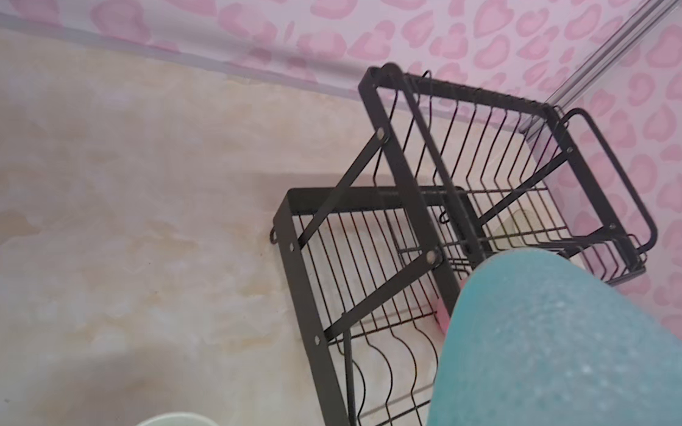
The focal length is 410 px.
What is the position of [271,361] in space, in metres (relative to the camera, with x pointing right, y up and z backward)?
(-0.067, -0.143, -0.437)

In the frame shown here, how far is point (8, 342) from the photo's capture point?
374 millimetres

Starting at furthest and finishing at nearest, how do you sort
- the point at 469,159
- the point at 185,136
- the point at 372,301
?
the point at 469,159, the point at 185,136, the point at 372,301

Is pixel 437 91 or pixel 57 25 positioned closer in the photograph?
pixel 437 91

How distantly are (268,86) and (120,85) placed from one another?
0.178 m

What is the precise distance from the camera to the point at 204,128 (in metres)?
0.548

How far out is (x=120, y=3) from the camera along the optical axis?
1.809ft

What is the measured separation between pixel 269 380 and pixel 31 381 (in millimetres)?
179

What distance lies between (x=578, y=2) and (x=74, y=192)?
2.517 ft

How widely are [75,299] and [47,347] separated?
0.134 feet

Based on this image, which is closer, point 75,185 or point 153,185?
point 75,185

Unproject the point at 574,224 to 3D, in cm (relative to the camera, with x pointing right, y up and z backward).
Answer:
(52.5, -2.4, -83.6)

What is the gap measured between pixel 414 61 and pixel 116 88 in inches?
16.93

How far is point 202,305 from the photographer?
1.444 ft

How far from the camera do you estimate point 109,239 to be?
0.442 metres

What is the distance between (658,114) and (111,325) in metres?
0.891

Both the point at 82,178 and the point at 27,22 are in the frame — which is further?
the point at 27,22

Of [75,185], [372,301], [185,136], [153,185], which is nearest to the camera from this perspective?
[372,301]

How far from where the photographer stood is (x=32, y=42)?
20.39 inches

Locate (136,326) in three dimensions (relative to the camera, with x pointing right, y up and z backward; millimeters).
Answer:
(-179, -97, -410)

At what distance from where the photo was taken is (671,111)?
664 mm

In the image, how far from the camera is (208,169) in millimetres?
521

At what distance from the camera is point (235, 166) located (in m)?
0.539
